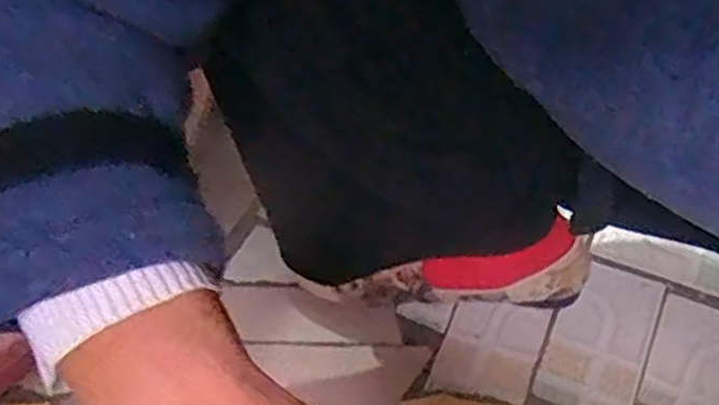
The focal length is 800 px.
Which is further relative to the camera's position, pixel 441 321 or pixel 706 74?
pixel 441 321

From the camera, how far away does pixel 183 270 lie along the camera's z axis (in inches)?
10.37

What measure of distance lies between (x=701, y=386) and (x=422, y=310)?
0.229 m

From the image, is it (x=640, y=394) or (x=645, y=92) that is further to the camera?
(x=640, y=394)

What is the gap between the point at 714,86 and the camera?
0.704 feet

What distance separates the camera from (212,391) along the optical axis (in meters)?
0.249

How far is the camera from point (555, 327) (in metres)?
0.632

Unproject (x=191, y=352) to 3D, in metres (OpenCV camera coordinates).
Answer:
(-0.052, 0.047, 0.252)

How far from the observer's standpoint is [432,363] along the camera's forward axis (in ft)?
2.042

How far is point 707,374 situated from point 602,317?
0.093 meters

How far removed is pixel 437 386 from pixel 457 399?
2.0 cm

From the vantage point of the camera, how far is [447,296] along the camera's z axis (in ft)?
2.028

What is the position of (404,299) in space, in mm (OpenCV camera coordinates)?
(36, 77, 630)

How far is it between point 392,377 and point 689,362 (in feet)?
0.780

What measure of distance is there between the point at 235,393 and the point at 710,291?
0.524 metres

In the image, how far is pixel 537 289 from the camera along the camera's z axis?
0.612 meters

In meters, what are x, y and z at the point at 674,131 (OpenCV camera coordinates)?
(0.093, -0.021, 0.229)

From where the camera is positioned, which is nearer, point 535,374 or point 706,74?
point 706,74

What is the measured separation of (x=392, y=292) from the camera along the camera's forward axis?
62.3cm

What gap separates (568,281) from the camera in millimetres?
617

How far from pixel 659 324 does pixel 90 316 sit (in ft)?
1.655
